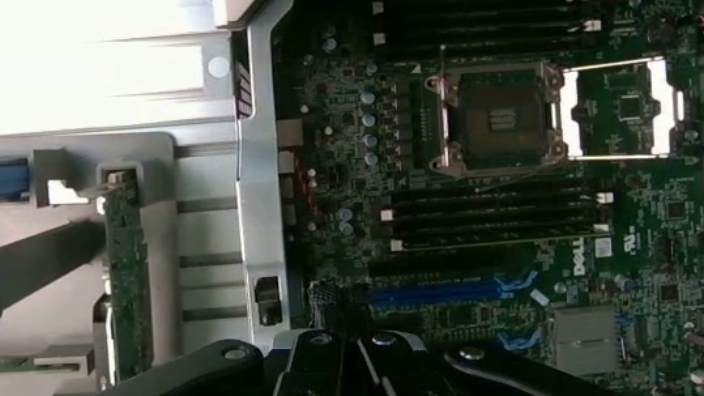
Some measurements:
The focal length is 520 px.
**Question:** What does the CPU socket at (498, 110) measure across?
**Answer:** The CPU socket at (498, 110) is roughly 8.3 centimeters across.

